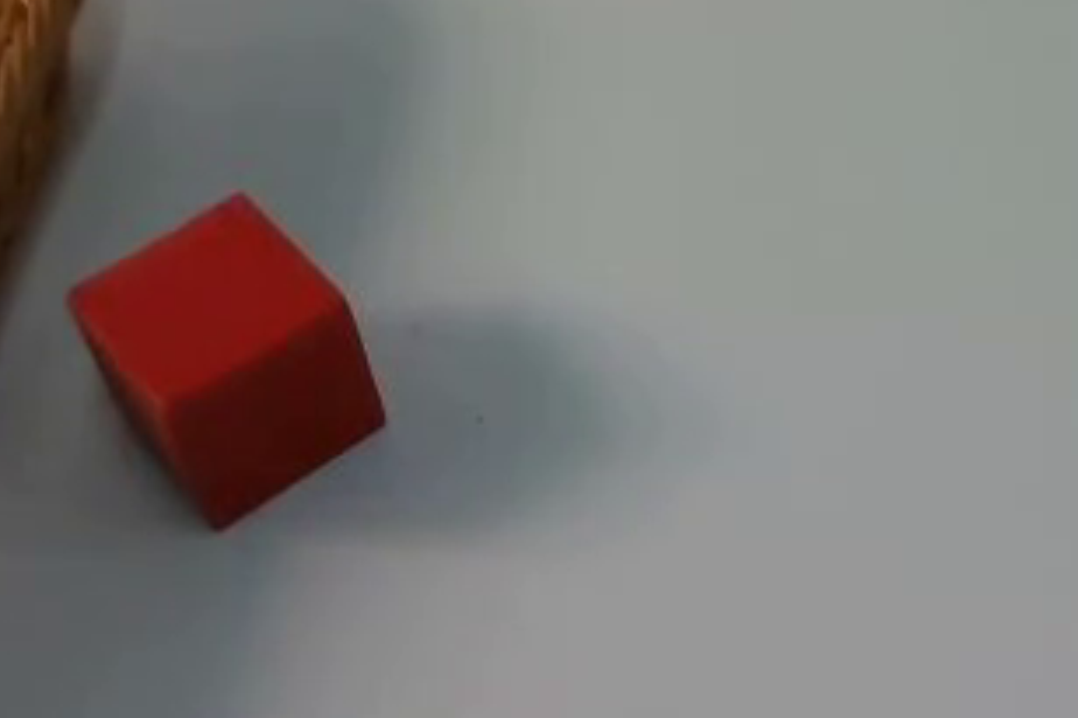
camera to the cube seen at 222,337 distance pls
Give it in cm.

49.9 cm.

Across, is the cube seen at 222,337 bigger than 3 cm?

yep

